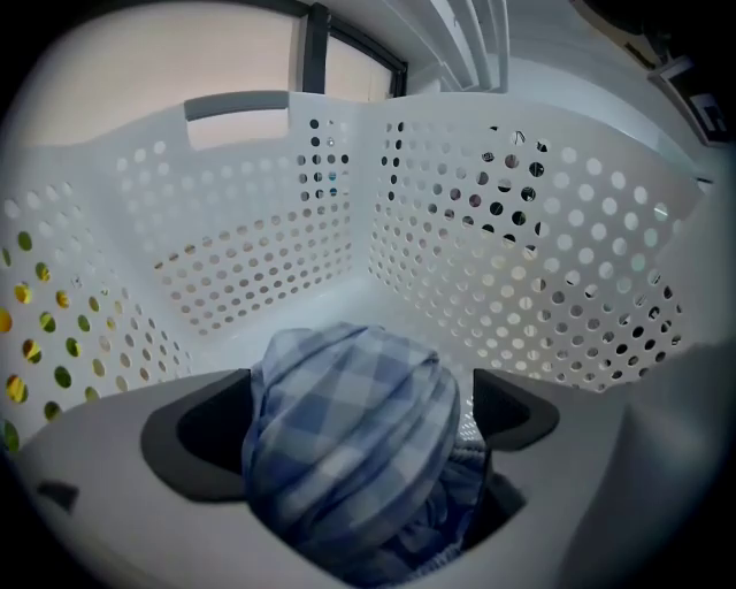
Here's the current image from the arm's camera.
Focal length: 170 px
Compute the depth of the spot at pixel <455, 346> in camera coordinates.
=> about 159 millimeters
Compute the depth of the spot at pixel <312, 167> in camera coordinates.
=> about 146 millimeters
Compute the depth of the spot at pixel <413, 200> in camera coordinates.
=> about 143 millimeters
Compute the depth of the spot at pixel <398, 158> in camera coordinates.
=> about 136 millimeters
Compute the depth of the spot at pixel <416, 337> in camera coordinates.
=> about 195 millimeters
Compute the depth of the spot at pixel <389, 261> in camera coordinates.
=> about 195 millimeters
